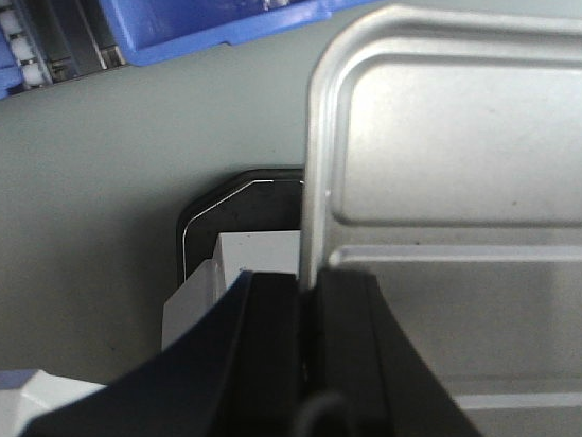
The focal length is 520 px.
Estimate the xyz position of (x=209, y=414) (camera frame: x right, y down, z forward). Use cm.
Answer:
(-1.0, 2.5, 6.8)

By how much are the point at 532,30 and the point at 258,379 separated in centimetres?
10.2

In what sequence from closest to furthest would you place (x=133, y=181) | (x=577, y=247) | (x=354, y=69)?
(x=354, y=69)
(x=577, y=247)
(x=133, y=181)

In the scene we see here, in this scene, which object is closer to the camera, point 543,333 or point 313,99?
point 313,99

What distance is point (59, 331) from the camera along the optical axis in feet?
3.52

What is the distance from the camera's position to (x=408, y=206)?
138 millimetres

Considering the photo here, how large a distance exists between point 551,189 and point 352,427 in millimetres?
99

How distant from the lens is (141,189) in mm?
915

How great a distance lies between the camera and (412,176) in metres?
0.14

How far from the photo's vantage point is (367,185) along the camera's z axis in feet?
0.44

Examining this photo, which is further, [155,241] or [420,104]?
[155,241]

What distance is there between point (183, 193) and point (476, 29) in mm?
841

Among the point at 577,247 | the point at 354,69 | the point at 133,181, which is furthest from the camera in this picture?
the point at 133,181

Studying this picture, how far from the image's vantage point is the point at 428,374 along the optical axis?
0.09 m

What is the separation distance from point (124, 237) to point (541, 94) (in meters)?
0.89

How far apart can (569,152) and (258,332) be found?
100mm

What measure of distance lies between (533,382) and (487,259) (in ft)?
0.15

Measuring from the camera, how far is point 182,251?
986 millimetres

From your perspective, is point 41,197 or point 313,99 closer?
point 313,99

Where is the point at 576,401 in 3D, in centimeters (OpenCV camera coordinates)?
(9.1, 5.8, 17.0)

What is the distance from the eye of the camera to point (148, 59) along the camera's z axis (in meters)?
0.52

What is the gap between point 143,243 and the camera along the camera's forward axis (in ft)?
3.24

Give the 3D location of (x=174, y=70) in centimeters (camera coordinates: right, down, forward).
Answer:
(-20.2, -25.7, 90.4)
